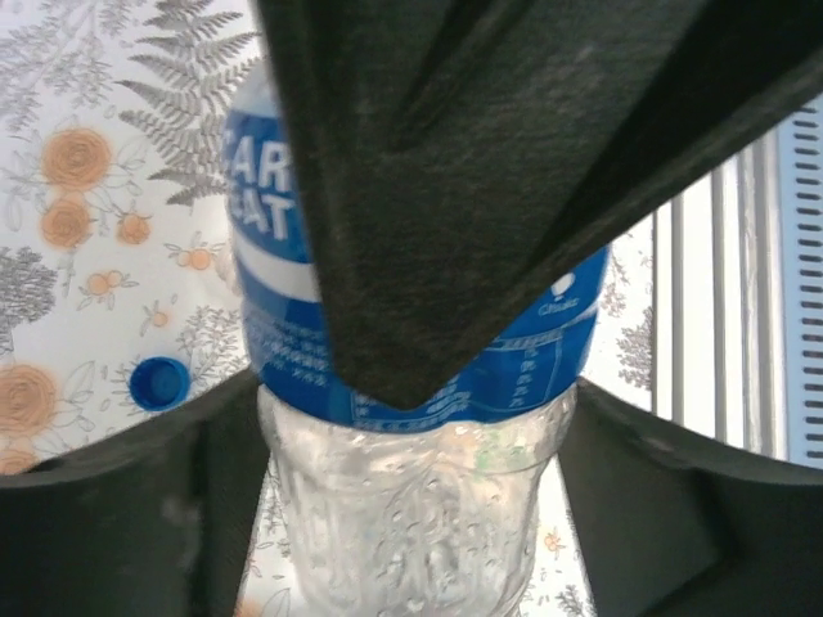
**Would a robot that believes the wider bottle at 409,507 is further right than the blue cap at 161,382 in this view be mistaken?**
No

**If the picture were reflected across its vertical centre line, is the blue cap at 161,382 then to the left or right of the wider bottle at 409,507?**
Right

